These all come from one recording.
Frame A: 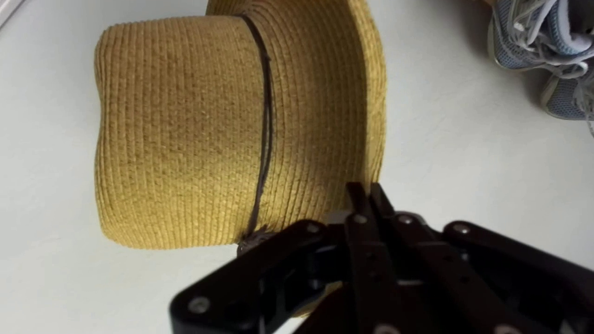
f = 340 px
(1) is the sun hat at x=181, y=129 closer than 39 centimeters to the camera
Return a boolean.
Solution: True
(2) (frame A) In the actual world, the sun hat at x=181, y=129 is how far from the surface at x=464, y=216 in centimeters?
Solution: Around 48 centimeters, point to point.
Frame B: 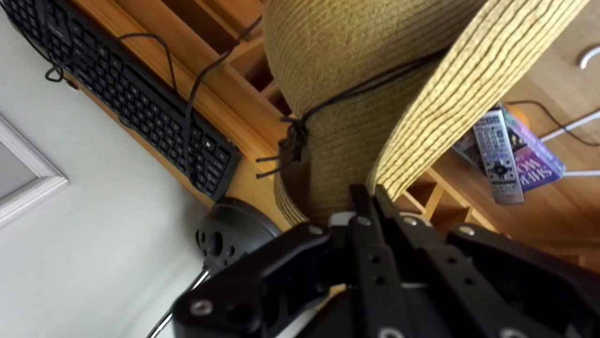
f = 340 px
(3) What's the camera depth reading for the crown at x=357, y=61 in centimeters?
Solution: The camera is 18 centimeters from the crown at x=357, y=61.
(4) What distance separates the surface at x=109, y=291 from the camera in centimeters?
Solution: That's 54 centimeters.
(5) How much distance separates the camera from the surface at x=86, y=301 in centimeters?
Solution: The camera is 52 centimeters from the surface at x=86, y=301.
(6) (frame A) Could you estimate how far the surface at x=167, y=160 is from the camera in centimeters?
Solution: Maybe 17 centimeters.
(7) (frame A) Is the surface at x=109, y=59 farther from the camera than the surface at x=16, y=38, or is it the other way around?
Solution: The surface at x=16, y=38 lies farther out.
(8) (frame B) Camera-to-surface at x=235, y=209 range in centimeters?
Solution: Somewhere near 53 centimeters.
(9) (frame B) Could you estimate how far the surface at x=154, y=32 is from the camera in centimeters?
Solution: Its depth is about 45 centimeters.
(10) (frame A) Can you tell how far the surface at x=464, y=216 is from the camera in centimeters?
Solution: Looks like 52 centimeters.
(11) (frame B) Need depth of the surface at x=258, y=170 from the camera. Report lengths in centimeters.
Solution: Its depth is about 45 centimeters.
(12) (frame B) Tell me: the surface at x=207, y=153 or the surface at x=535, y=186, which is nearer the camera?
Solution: It's the surface at x=207, y=153.
